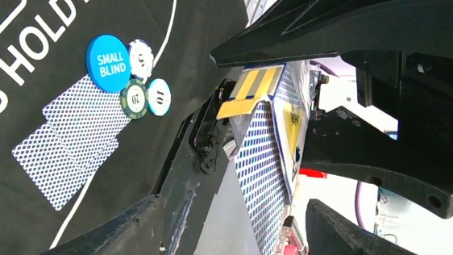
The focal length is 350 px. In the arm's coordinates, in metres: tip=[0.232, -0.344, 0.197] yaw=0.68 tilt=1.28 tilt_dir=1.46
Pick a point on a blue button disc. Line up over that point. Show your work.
Blue button disc: at (107, 60)
Spot straight below the gripper: (232, 202)
Gap right in the image ≈ 0.113 m (measured parallel to the ground, though from here the point appears left of the landing spot)
Gap up in the image ≈ 0.082 m
Image right, in the arm's axes = (cos(yaw), sin(yaw)) = (cos(0.68), sin(0.68)) = (0.778, 0.629)
Image up, in the arm's axes = (-sin(yaw), cos(yaw)) = (-0.629, 0.778)
Move = gap right × image right + gap up × image up = 0.113 × (0.778, 0.629) + 0.082 × (-0.629, 0.778) = (0.036, 0.135) m
Goal = tip + move = (0.232, -0.344) + (0.036, 0.135) = (0.268, -0.209) m
Length of the move = √(0.036² + 0.135²) = 0.140 m
Lined up before moving (within 0.02 m)? 0.140 ≥ 0.02, so no
